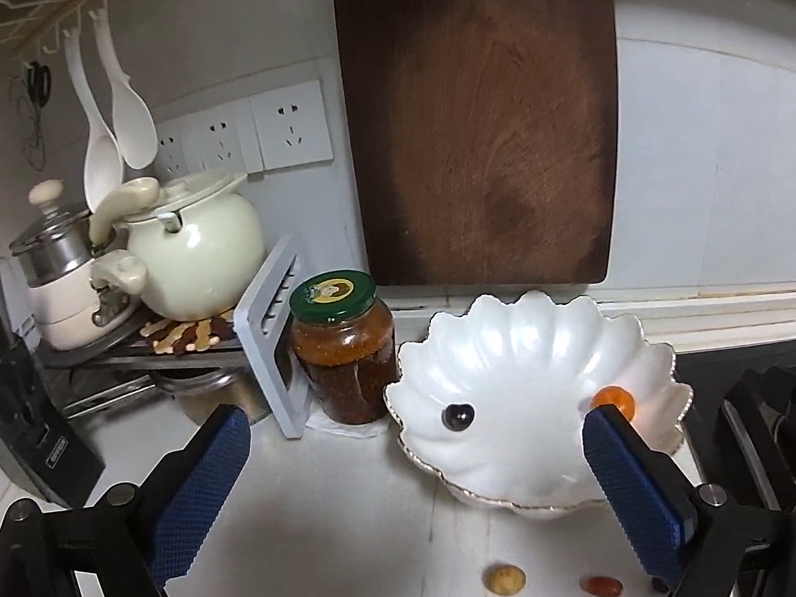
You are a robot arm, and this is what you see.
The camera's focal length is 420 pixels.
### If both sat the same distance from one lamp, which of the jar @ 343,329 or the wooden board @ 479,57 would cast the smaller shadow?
The jar

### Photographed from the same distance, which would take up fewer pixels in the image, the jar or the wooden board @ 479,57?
The jar

